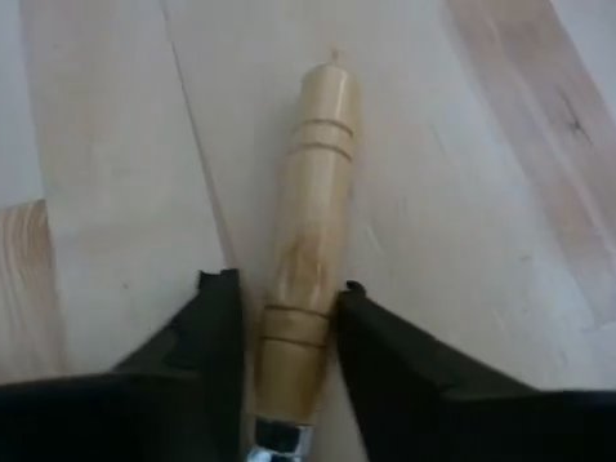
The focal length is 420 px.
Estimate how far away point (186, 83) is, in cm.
11.0
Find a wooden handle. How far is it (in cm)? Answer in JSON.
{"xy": [303, 288], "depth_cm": 8.5}
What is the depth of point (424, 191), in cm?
10.7
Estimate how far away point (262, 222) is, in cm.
9.8
